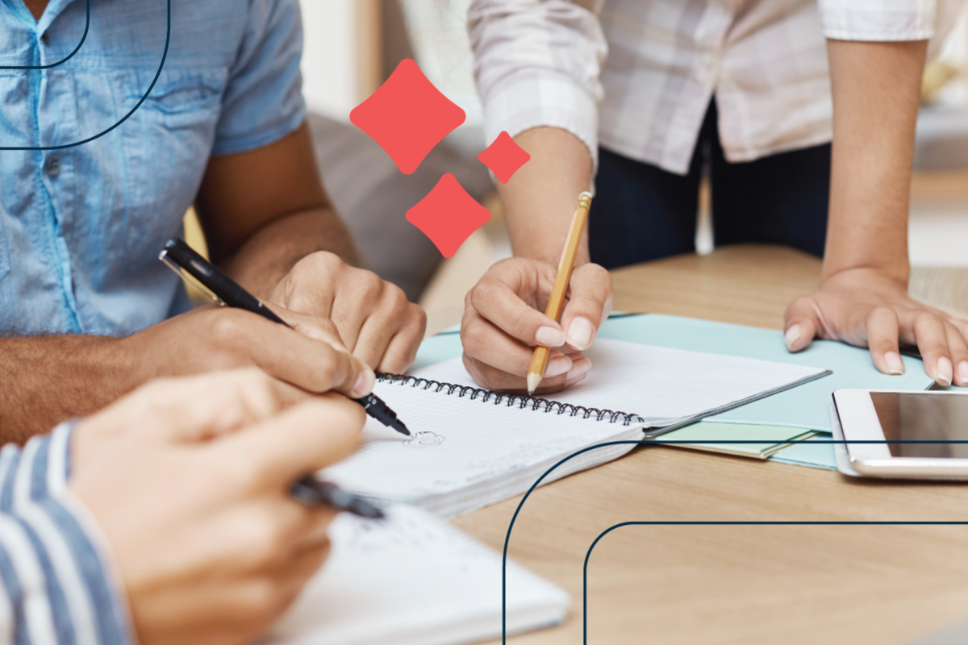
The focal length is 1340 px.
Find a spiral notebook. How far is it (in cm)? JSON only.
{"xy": [540, 428], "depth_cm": 71.4}
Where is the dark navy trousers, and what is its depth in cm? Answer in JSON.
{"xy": [737, 201], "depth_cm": 128.1}
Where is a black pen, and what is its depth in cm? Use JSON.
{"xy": [248, 304], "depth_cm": 70.5}
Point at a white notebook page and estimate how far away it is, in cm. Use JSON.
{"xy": [660, 379], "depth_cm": 79.9}
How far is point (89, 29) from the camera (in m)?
0.94
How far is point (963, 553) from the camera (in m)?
0.59
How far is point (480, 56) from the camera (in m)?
1.04
